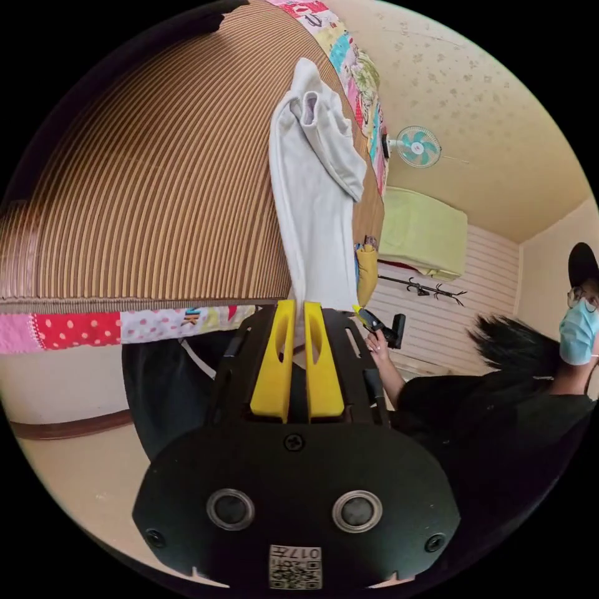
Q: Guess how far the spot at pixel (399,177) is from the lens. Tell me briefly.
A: Approximately 1.64m.
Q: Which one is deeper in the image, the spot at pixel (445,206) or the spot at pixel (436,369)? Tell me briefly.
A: Looks like the spot at pixel (436,369).
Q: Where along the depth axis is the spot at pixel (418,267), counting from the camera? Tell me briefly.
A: 2.17m.
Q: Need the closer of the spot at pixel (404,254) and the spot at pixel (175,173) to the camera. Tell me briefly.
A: the spot at pixel (175,173)
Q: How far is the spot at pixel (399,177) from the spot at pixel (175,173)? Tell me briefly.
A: approx 2.46m
